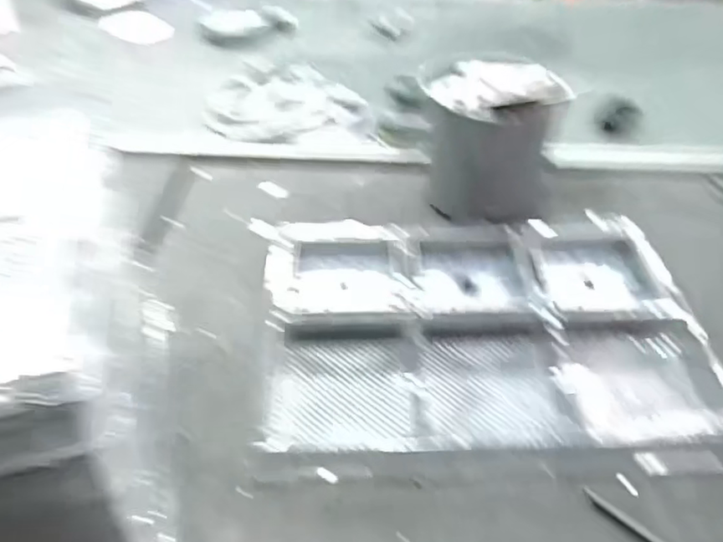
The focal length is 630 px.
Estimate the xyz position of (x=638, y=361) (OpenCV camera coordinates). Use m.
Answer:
(0.303, 0.099, 0.678)

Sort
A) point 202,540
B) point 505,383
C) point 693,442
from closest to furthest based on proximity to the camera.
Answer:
point 202,540
point 693,442
point 505,383

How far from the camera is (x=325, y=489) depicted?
54.8 centimetres

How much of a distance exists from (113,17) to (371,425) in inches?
51.91

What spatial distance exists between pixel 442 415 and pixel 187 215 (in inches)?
18.12

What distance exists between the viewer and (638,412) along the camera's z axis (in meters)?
0.610

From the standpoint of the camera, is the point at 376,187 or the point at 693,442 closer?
the point at 693,442

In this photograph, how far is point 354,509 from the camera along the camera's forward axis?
1.782 ft

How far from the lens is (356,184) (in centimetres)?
93.7

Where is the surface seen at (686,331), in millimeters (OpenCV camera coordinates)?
(351, 66, 666)

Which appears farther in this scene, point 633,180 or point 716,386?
point 633,180

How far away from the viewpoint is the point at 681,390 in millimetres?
619

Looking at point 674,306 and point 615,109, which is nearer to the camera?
point 674,306

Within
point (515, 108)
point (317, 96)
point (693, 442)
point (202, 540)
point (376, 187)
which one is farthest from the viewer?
point (317, 96)

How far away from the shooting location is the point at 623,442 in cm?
58.7

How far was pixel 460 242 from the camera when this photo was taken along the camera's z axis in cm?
77.0

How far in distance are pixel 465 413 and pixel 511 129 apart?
15.16 inches

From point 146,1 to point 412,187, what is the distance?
1.026 meters

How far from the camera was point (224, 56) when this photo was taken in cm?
131.6

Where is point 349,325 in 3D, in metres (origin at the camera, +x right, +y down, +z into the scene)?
(-0.013, 0.058, 0.672)

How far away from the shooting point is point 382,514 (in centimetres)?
54.5

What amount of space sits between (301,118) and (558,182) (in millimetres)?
434

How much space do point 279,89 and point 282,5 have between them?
553 mm
